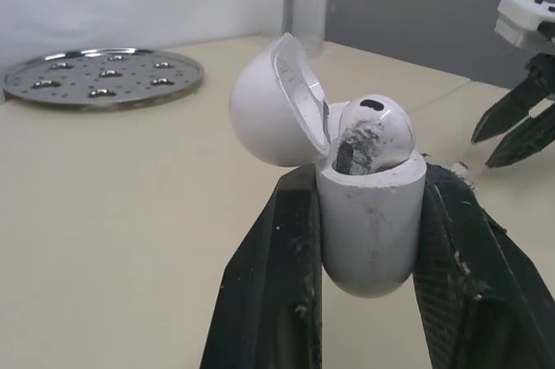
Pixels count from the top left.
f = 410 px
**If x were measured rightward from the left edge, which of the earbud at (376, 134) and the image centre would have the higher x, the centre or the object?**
the object

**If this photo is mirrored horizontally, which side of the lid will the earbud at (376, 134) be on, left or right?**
left

